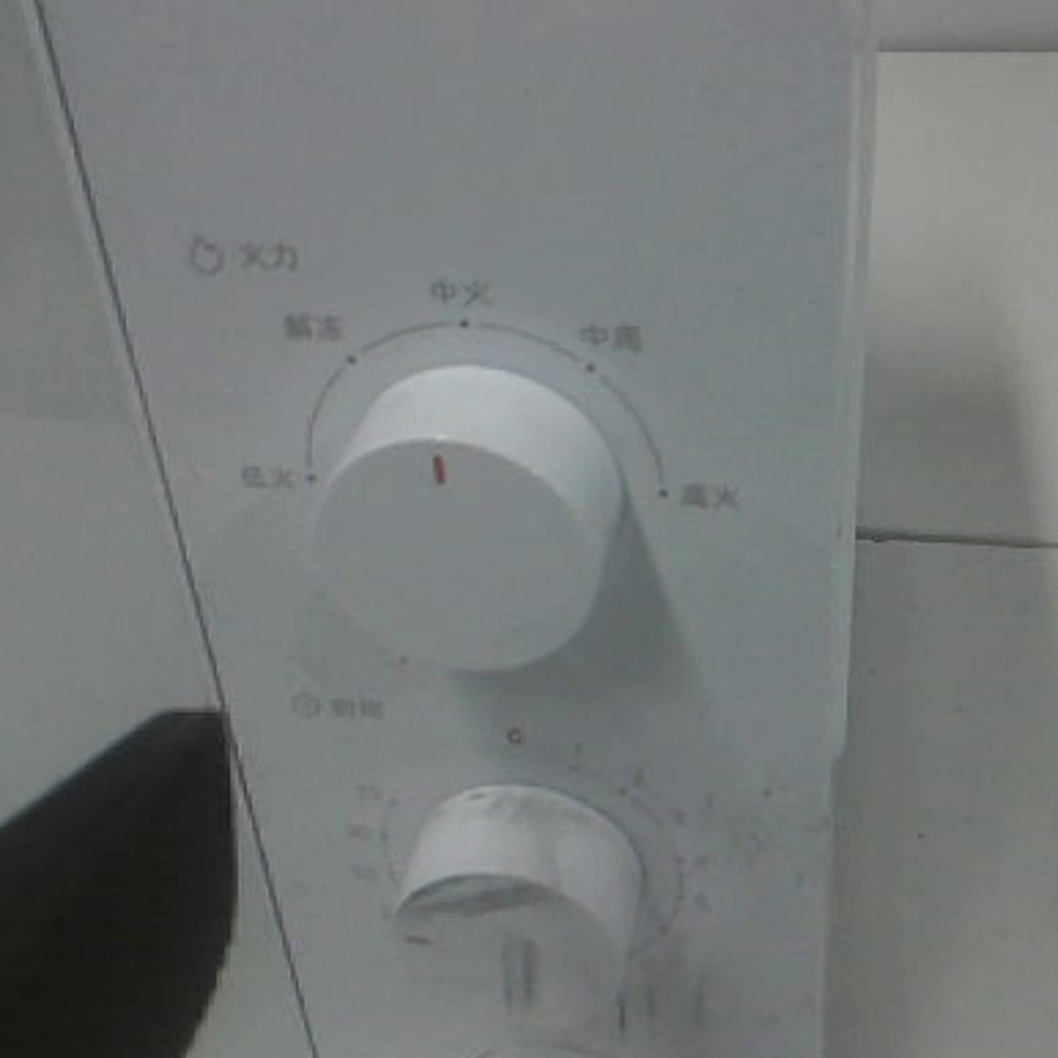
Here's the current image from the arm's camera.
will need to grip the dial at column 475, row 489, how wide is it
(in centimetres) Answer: 3.5 cm.
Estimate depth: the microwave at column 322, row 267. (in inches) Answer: 6.7 in.
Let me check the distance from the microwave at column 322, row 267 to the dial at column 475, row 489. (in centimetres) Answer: 3.4 cm.
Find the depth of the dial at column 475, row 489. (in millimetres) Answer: 163 mm.
